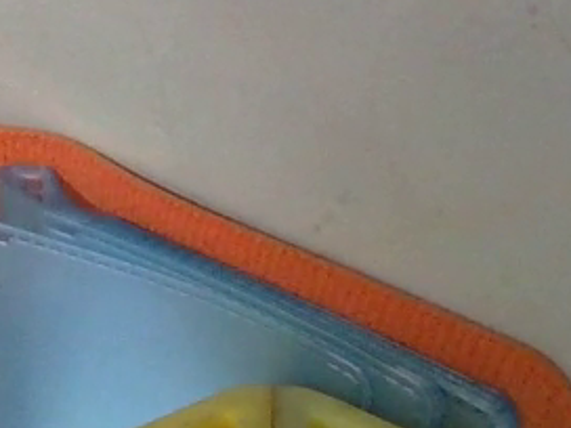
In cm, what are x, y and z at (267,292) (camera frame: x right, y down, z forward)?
(-0.2, 0.9, 9.5)

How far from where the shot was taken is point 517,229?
0.256ft

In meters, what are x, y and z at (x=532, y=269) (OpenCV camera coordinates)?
(0.023, 0.005, 0.079)

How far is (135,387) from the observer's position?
4.20 inches

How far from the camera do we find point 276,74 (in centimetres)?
8.6

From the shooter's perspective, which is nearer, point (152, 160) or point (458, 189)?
point (458, 189)

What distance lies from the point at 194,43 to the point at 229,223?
0.021 meters

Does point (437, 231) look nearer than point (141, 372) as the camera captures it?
Yes

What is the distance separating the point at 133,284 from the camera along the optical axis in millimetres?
100

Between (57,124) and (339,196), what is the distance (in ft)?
0.141

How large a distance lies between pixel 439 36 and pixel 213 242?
38mm

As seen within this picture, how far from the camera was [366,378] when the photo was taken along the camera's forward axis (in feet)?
0.295

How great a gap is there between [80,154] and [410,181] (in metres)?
0.046

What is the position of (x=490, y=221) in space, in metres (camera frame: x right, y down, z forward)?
(0.019, 0.001, 0.079)

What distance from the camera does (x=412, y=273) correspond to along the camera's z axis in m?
0.087

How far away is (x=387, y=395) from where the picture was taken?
0.293 ft

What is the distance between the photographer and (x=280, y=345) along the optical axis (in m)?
0.094

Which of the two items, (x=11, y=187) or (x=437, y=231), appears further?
(x=11, y=187)

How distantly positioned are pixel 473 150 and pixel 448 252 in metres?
0.011

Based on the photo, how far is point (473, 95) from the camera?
7.5 centimetres
